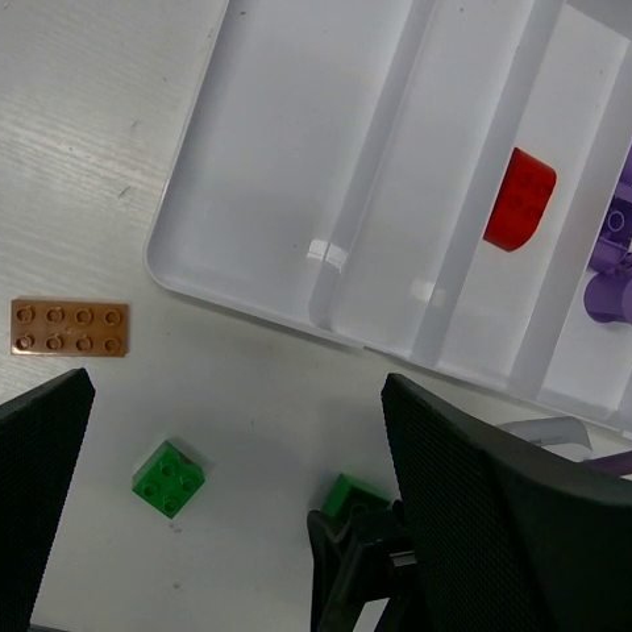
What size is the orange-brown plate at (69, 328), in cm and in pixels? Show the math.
Physical span: about 6.5 cm
Edges: (11, 326), (128, 329)
Span in the image = sqrt((128 - 11)^2 + (329 - 326)^2) = 117 px
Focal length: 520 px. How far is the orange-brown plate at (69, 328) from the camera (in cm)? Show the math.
Depth = focal length * physical span / span in the image = 520 * 6.5 / 117 = 28.9 cm
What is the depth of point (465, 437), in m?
0.10
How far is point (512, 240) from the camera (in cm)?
33.5
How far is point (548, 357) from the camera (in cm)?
33.8
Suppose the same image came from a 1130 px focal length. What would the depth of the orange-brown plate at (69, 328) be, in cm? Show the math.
Depth = focal length * physical span / span in the image = 1130 * 6.5 / 117 = 62.8 cm
